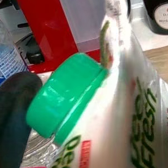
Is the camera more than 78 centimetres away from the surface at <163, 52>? No.
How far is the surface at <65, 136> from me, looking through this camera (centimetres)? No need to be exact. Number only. 7
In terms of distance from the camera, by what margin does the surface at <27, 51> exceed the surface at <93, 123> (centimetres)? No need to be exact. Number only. 36
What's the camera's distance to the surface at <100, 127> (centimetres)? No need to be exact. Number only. 6
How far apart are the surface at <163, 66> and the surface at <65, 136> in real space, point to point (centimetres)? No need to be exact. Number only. 29
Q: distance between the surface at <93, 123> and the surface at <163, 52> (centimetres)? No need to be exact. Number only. 32
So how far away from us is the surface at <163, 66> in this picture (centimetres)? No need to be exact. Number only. 33
